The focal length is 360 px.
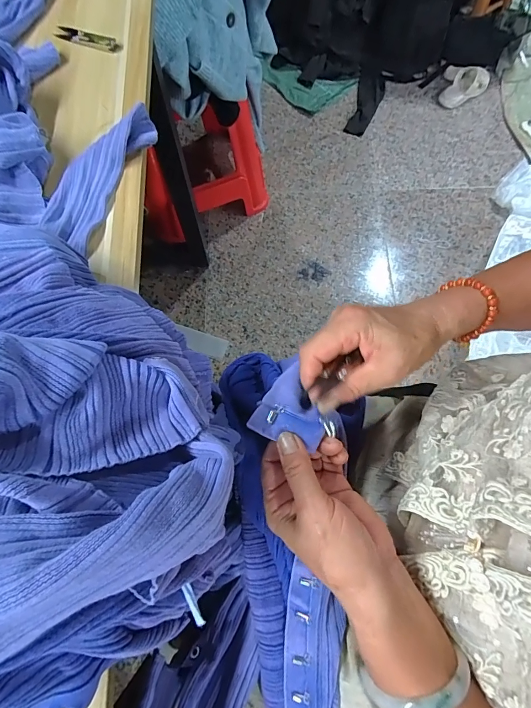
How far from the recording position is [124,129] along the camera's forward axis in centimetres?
42.1

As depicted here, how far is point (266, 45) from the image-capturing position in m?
0.965

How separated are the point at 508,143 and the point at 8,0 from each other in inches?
61.55

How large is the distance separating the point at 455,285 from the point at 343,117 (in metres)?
1.384

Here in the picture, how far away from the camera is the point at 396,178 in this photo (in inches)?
51.85

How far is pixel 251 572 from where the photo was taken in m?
0.364

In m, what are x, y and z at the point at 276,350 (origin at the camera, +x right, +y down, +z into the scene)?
(0.033, -0.011, 1.117)

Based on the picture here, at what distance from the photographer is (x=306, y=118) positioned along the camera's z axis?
140.1 centimetres

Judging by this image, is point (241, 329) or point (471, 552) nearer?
point (471, 552)

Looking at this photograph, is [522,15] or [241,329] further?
[522,15]

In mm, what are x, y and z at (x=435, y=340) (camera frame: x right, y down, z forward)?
(131, -10, 277)

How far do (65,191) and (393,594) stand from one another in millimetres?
499

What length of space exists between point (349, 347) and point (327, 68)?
1641mm

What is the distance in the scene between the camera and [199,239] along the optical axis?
1091 mm

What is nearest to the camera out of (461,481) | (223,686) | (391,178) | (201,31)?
(461,481)

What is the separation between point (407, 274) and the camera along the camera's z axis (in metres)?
1.194

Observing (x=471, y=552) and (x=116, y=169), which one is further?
(x=116, y=169)

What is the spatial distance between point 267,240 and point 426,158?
696 millimetres

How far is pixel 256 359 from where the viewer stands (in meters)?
0.426

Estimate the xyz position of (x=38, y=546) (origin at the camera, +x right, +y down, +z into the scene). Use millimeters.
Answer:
(-100, 84, 158)

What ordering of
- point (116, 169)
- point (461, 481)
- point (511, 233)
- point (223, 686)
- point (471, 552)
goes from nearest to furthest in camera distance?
point (471, 552) < point (461, 481) < point (223, 686) < point (116, 169) < point (511, 233)

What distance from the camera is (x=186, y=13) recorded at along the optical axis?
0.651m

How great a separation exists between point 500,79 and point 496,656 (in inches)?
77.68
